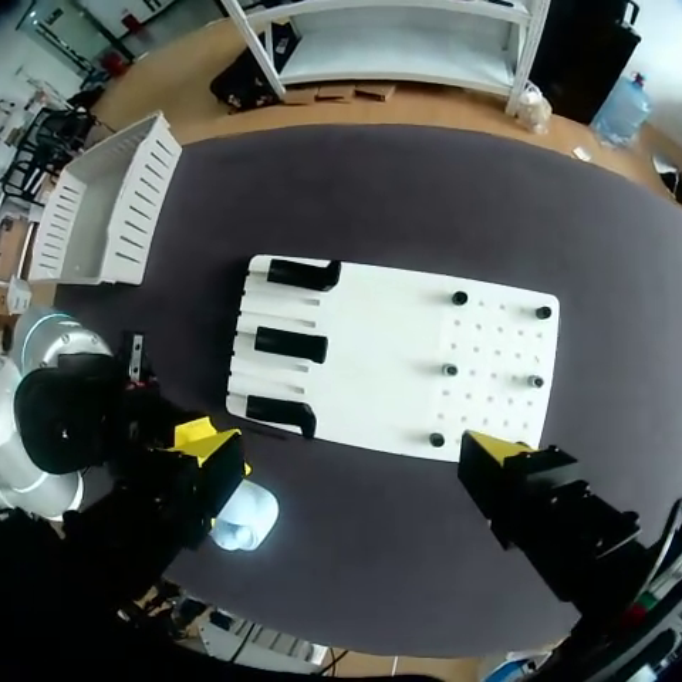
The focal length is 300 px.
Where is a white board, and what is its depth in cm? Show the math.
Position in the image: (382, 394)
Edge pixels: (380, 450), (406, 271)
Size in pixels = √((406 − 380)² + (450 − 271)²) = 181 px
Physical size ≈ 15.6 cm
Distance from the camera = focal length × physical size / size in pixels = 300 × 15.6 / 181 = 25.9 cm
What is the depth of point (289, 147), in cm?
29.6
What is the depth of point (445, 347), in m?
0.245
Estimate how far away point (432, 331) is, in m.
0.247
